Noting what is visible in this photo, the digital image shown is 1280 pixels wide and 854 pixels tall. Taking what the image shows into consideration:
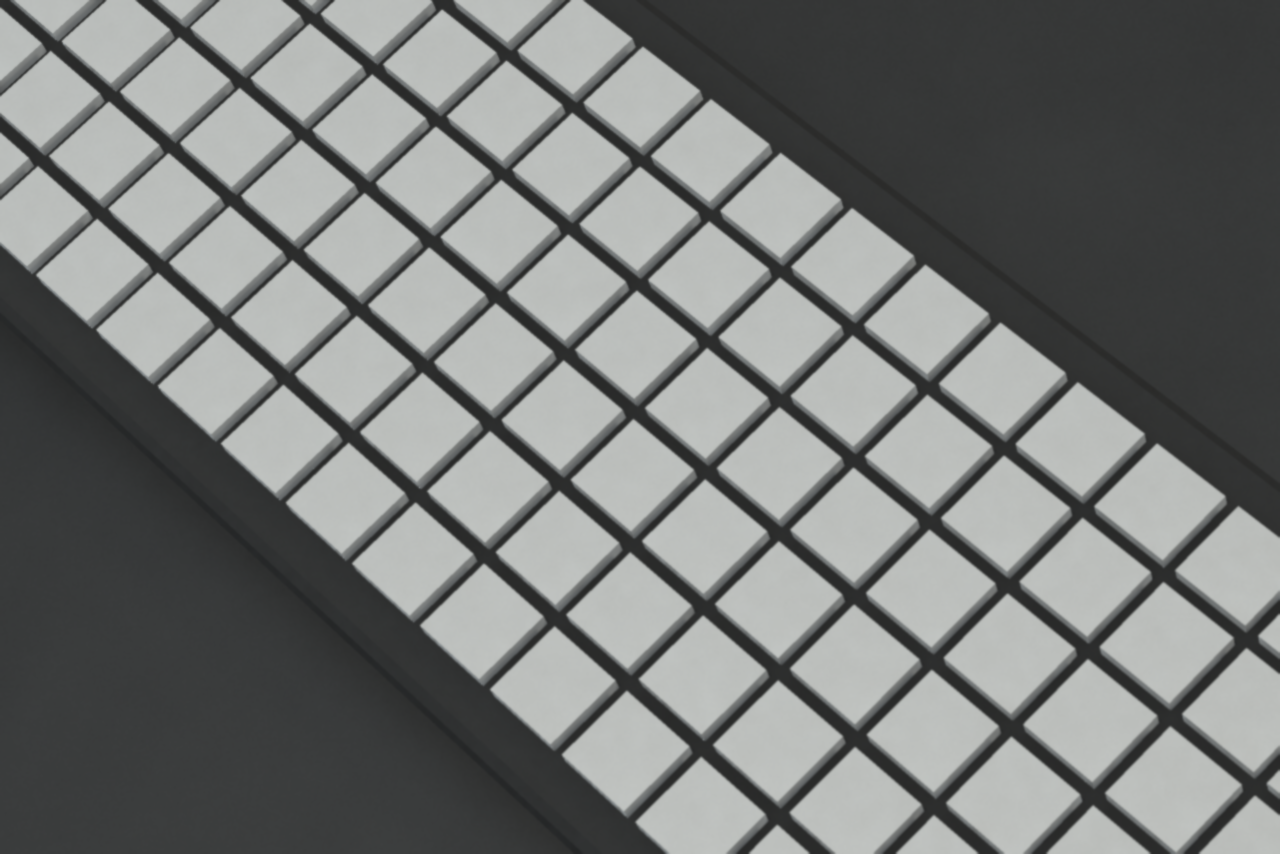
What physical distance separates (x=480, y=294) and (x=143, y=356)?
66mm

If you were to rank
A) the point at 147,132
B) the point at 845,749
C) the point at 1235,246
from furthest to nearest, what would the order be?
1. the point at 147,132
2. the point at 1235,246
3. the point at 845,749

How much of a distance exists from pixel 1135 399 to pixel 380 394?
13.9cm

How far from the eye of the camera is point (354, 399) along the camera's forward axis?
0.711 m

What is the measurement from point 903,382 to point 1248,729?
0.092 m

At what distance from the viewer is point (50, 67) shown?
29.99 inches

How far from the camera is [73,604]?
723mm

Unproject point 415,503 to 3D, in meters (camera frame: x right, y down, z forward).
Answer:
(-0.041, 0.014, 0.698)

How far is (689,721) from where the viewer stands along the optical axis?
0.666 metres

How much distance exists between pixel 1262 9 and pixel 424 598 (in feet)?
0.641

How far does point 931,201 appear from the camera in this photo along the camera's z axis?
72.4cm

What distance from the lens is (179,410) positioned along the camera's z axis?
0.721 metres

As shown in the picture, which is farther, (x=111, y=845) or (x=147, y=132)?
(x=147, y=132)

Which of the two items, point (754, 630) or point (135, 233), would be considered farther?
point (135, 233)

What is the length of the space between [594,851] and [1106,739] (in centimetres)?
9.0

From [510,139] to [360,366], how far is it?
54mm

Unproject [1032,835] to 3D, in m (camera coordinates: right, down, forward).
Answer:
(0.066, 0.068, 0.642)

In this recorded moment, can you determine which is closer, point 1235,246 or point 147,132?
point 1235,246

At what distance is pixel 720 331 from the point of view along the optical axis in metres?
0.704

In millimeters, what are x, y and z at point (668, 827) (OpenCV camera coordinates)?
(5, 69, 657)

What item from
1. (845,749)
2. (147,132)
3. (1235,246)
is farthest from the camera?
(147,132)

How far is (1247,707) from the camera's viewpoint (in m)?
0.645

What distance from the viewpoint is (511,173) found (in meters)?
0.730
